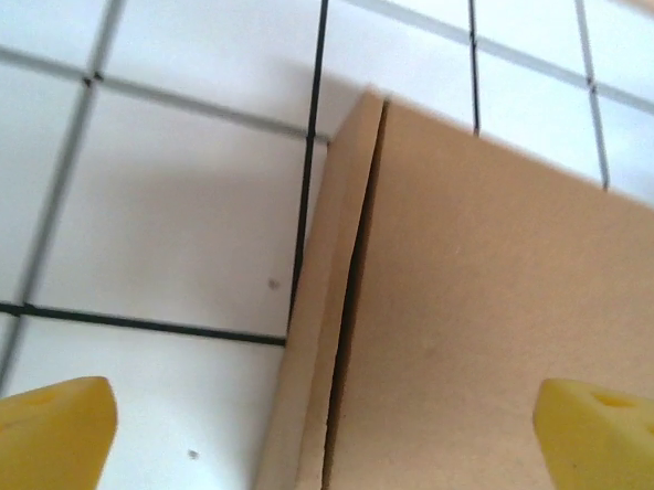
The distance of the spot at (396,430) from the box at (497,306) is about 0.061 metres.
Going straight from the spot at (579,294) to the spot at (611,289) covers 0.019 metres.
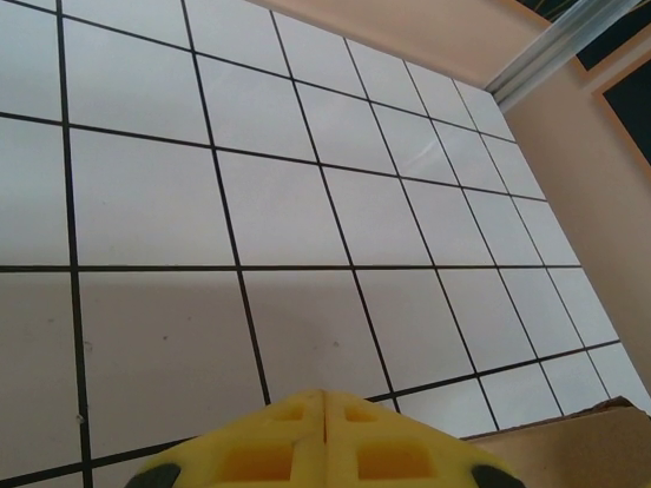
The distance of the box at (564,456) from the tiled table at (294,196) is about 0.265 metres.
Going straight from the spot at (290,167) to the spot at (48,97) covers 0.178 metres.
